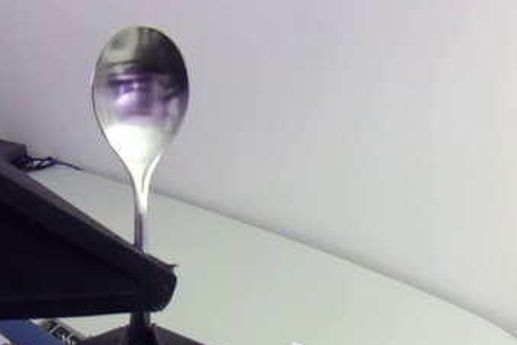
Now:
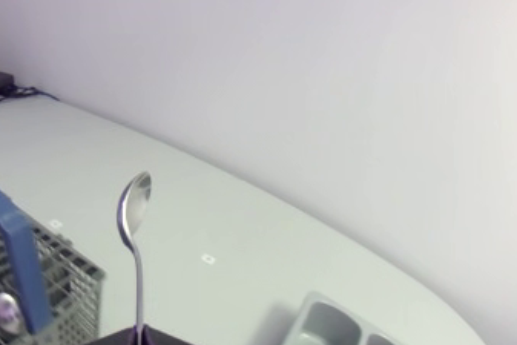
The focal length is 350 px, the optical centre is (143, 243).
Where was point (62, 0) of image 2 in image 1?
[72, 59]
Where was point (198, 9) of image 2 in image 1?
[237, 63]
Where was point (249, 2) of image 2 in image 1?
[294, 51]
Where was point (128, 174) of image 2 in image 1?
[186, 256]
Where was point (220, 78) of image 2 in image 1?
[268, 138]
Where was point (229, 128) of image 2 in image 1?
[281, 190]
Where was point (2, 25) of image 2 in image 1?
[4, 89]
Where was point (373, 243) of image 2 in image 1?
[432, 286]
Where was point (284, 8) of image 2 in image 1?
[333, 56]
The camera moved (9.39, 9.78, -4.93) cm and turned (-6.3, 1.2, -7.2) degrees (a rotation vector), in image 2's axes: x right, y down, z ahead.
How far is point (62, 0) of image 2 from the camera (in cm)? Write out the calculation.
Same point in image 1: (72, 59)
Lens distortion: too large to triangulate
Estimated depth: about 75.8 cm
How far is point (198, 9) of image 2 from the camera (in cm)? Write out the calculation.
Same point in image 1: (237, 63)
Lens distortion: too large to triangulate
Estimated depth: about 57.1 cm
